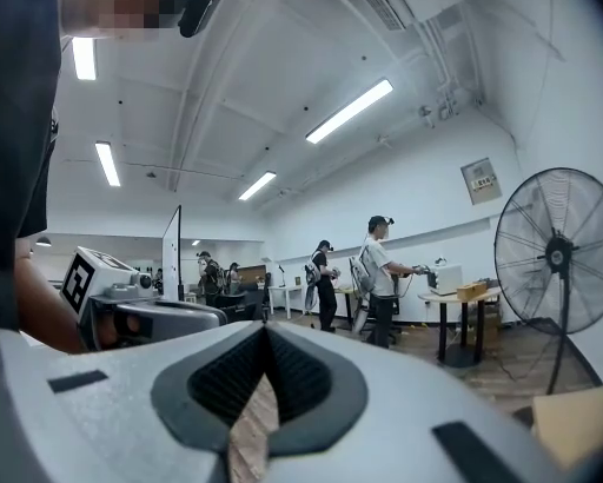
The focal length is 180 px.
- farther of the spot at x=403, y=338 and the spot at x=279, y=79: The spot at x=403, y=338.
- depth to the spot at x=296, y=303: 4.80m.
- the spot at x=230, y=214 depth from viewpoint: 4.84m.
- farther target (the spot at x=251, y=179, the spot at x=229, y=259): The spot at x=229, y=259.
